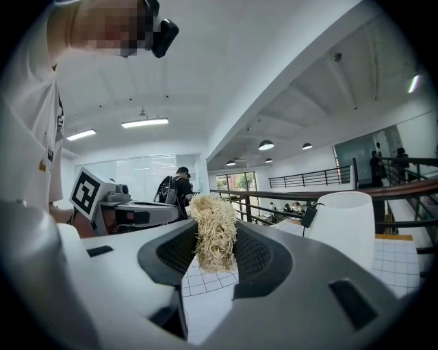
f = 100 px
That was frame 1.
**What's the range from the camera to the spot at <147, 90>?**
1.94 m

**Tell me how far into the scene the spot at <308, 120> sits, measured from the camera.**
3.90 m

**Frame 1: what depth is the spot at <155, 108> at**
2.61 m

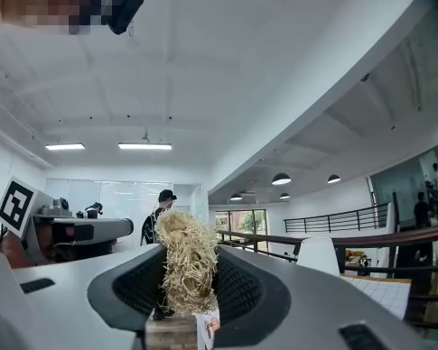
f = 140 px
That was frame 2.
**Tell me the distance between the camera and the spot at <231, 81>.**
2.46 m

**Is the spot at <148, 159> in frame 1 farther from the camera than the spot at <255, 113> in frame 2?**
yes

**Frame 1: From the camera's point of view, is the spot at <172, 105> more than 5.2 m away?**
no

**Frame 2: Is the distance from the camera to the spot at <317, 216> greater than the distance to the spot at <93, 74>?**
yes

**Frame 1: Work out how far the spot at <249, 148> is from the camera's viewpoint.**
6.77 m

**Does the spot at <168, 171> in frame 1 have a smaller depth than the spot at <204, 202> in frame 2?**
yes

